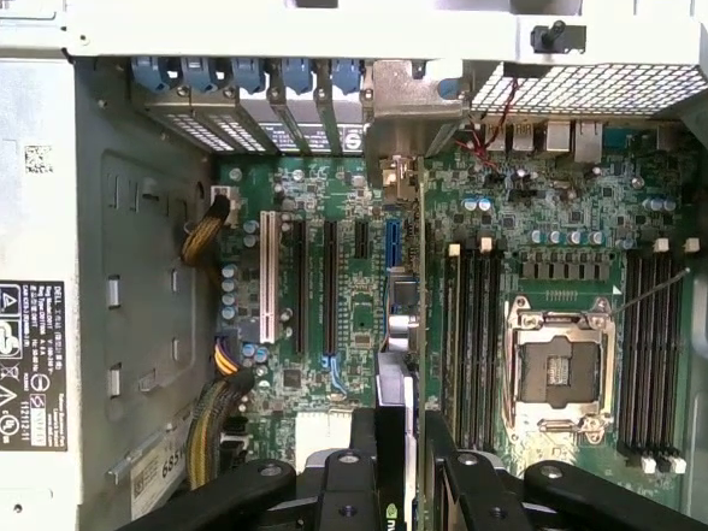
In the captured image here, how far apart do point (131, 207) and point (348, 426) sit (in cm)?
19.7

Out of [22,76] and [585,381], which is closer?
[22,76]

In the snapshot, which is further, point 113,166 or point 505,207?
point 505,207

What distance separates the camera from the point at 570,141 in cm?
28.8

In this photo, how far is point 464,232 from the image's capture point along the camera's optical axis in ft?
1.029

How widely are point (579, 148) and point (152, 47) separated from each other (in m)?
0.237

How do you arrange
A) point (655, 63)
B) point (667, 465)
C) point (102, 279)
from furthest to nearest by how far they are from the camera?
point (667, 465)
point (102, 279)
point (655, 63)

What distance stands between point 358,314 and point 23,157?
20.4 cm

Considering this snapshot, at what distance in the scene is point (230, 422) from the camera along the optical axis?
320mm

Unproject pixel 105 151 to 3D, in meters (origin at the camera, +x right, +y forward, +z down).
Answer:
(-0.100, 0.194, -0.046)

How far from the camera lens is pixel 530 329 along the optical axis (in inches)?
12.41

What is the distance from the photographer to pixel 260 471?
0.346ft

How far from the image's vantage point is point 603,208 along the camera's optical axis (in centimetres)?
31.5

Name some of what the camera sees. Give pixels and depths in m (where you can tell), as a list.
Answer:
- CPU socket (559, 370): 0.317 m
- gpu (399, 347)

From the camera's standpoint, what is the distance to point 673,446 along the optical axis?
0.314 metres

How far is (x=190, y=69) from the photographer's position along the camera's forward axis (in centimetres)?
19.3

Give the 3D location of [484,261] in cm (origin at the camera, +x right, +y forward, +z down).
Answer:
(8.6, 31.2, -0.2)

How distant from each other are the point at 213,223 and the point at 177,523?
0.615 feet
